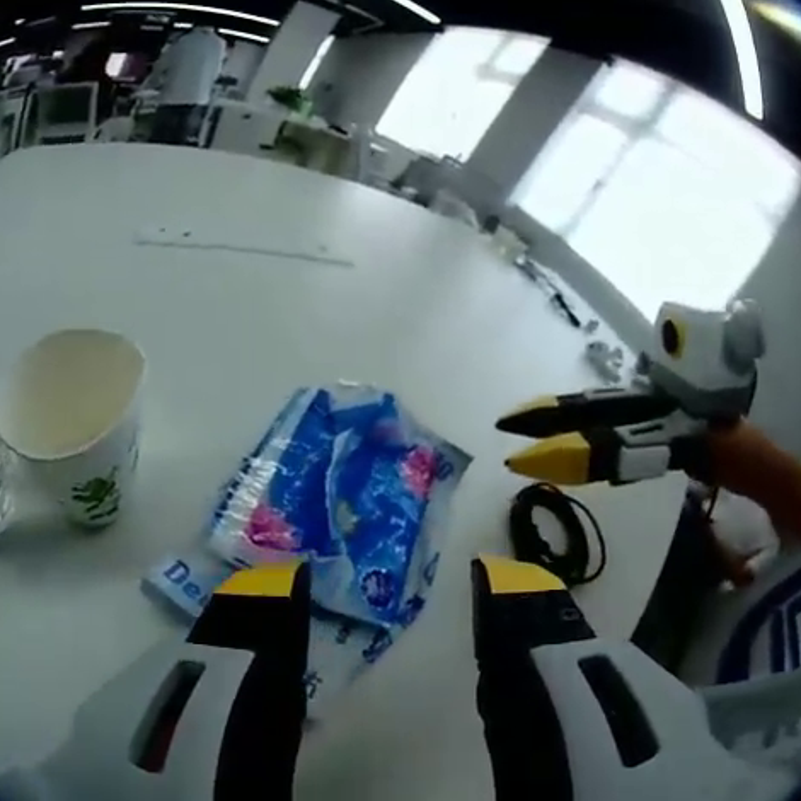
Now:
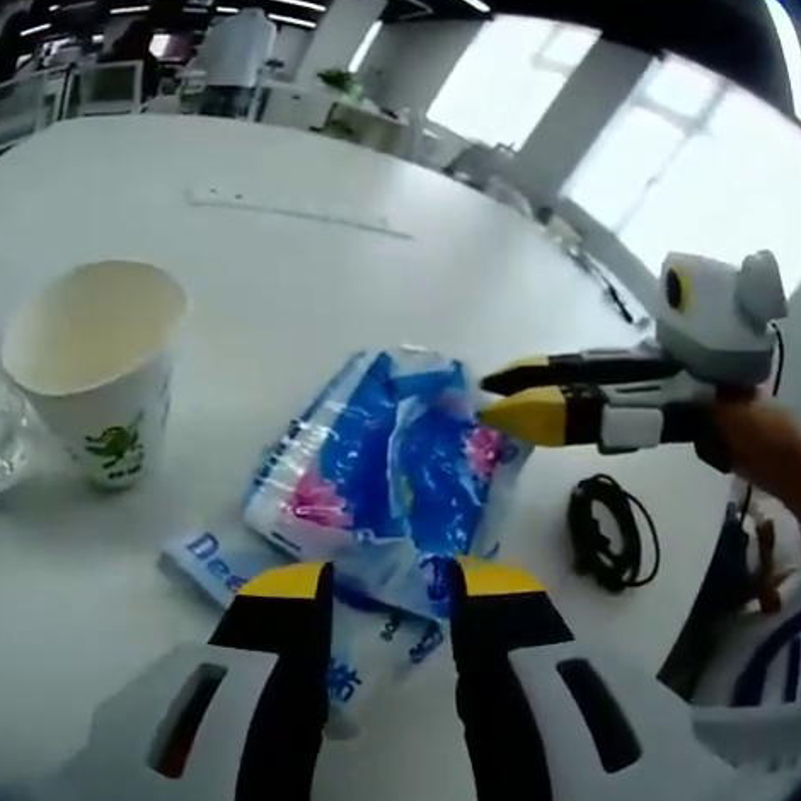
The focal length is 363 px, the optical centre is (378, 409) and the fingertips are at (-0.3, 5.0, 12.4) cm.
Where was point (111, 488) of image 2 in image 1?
[92, 527]
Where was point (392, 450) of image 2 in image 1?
[331, 481]
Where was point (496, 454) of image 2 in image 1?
[431, 473]
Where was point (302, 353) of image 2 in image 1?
[251, 392]
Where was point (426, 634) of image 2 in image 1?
[376, 638]
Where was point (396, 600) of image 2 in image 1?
[344, 609]
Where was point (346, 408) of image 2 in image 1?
[290, 443]
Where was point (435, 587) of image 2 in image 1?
[378, 596]
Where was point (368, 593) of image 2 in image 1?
[320, 604]
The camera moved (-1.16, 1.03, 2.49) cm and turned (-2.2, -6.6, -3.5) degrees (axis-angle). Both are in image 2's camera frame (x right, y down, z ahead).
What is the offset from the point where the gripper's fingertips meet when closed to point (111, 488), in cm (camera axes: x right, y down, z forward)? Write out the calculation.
Same point in image 1: (92, 527)
Lens distortion: too large to triangulate
Depth ≈ 13.0 cm
Right of the camera ≈ -12.2 cm
Down from the camera ≈ 3.6 cm
Offset = (right, down, depth) - fingertips = (-12.2, 3.6, 13.0) - (-0.3, 5.0, 12.4) = (-11.9, -1.4, 0.6) cm
If I closed now, would that point be between the fingertips? no
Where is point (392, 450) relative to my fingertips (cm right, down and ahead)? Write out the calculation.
Same point in image 1: (331, 481)
Lens distortion: small
Without the rotation = (331, 481) rotated by (2.2, 6.6, 3.5) degrees = (369, 464)
Disparity in x = 369 - 392 = -23 px
Pixels from centre = 369 - 378 = -9 px
Depth = (focal length * move right - pixels from centre * move ahead) / disparity = (363 * (-1.16) - (-9) * 2.49) / (-23) = (-421.08 - (-22.41)) / (-23) = -398.67 / (-23) = 17.3 cm
Right of the camera = (x - centre x) * depth / focal length = (392 - 378) * 17.3 / 363 = 0.7 cm
Down from the camera = (y - centre y) * depth / focal length = (450 - 409) * 17.3 / 363 = 2.0 cm
Offset = (right, down, depth) - fingertips = (0.7, 2.0, 17.3) - (-0.3, 5.0, 12.4) = (1.0, -3.0, 4.9) cm
If I closed now, would that point be between the fingertips? no
